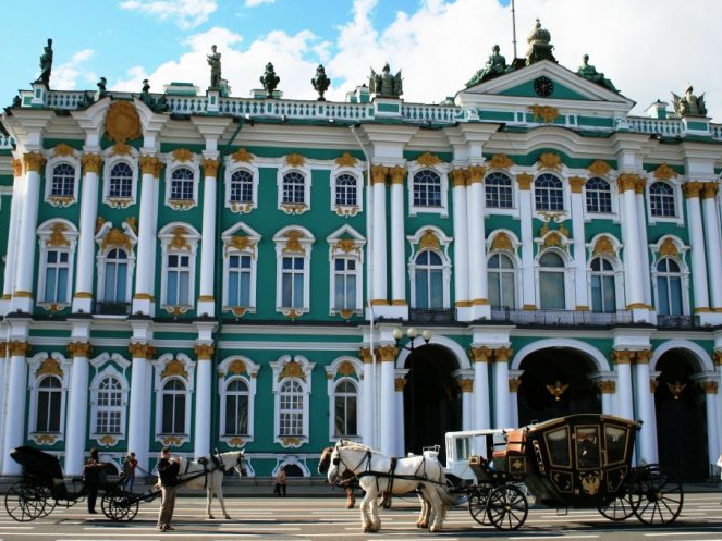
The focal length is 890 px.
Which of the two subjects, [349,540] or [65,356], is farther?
[65,356]

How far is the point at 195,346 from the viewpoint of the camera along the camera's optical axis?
1453 inches

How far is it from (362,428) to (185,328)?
28.0 ft

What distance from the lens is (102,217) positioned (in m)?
38.1

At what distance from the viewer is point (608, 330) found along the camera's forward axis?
1526 inches

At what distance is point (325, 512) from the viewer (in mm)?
24335

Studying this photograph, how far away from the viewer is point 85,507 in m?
24.6

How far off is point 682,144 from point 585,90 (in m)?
5.13

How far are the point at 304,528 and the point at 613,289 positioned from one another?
24874mm

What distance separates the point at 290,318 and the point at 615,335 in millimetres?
14205

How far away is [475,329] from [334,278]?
6486 mm

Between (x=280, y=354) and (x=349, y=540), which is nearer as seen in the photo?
(x=349, y=540)

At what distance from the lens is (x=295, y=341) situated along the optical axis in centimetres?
3787

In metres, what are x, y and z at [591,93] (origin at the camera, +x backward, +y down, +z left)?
(-41.76, -8.34, -10.84)

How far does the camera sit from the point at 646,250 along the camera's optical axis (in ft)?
132

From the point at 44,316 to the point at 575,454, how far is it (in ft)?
81.7

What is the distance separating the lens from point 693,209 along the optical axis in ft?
135

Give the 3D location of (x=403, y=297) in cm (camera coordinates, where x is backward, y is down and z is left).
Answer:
(-3820, 117, -183)

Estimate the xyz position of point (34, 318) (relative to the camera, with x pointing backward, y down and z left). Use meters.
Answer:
(-36.36, 1.96, 13.33)

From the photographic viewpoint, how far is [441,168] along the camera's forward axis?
40.2 m
